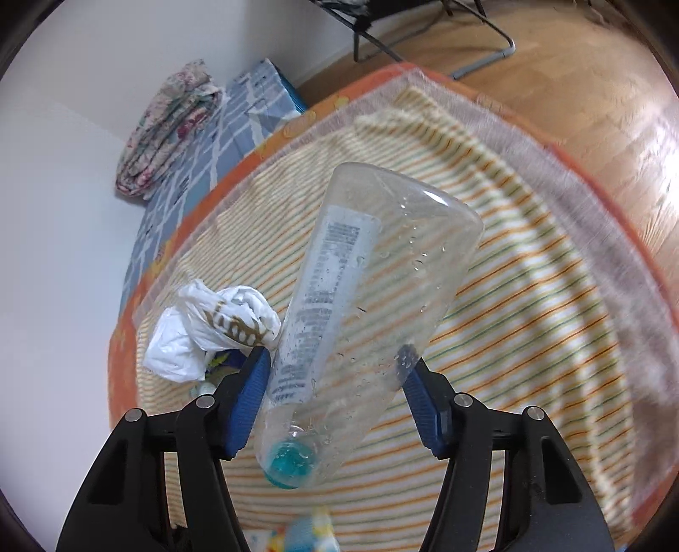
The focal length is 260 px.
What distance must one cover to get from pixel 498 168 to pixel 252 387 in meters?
0.201

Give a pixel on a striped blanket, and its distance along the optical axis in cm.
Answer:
(530, 298), 11.7 cm

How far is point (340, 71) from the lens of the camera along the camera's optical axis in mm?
1037

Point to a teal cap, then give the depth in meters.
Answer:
[289, 466], 0.101 meters

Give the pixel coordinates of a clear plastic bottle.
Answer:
(364, 315)

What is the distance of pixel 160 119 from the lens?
795 mm

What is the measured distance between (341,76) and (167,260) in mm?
1194

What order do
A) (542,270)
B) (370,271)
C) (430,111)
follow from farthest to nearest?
(430,111)
(542,270)
(370,271)

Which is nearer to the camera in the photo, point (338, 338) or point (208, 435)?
point (208, 435)

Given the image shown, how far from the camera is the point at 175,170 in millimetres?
893

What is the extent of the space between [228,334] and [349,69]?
4.604 ft

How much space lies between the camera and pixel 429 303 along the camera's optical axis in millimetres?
91

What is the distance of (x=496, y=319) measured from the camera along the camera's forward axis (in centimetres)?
12.6

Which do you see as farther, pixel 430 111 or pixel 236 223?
pixel 236 223

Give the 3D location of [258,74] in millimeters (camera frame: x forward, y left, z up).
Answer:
(851, 338, 921)

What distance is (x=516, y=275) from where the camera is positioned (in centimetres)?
12.5

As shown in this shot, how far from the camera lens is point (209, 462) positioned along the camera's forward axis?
48mm

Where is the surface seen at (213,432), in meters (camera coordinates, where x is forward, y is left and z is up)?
(0.064, 0.037, -0.046)

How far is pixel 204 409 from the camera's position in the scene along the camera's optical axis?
2.69 inches
